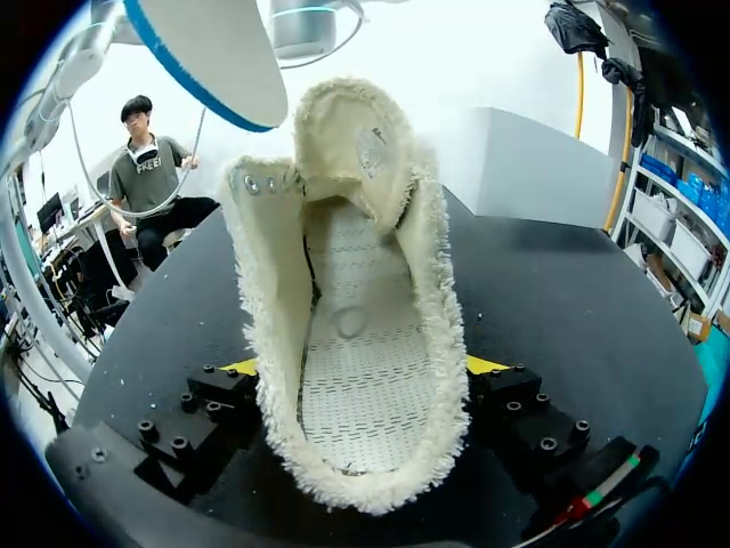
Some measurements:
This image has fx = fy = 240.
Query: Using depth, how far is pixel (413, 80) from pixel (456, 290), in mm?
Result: Approximately 1447 mm
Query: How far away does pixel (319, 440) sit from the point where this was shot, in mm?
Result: Approximately 82 mm
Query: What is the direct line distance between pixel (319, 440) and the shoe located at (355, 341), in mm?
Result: Approximately 55 mm
